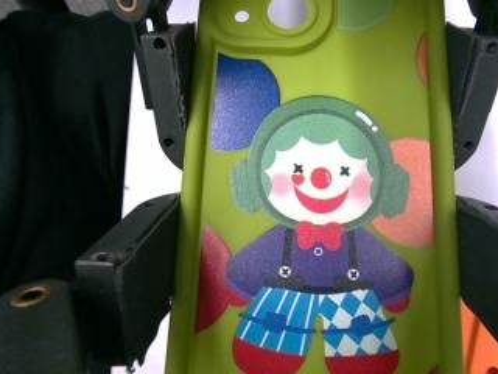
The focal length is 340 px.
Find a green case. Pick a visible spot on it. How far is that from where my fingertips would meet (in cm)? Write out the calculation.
Where the fingertips would meet: pixel (306, 206), depth ≈ 11.2 cm
Green case: pixel (318, 279), depth ≈ 8.1 cm
Ahead = object depth - fingertip depth = 8.1 - 11.2 = -3.1 cm
Right of the fingertips ≈ 0.0 cm
Down from the fingertips ≈ 1.6 cm
Total distance = √(ahead² + right² + down²) = √((-3.1)² + 0.0² + 1.6²) = 3.5 cm
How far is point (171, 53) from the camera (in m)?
0.086
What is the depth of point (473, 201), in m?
0.083
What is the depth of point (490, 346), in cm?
15.2
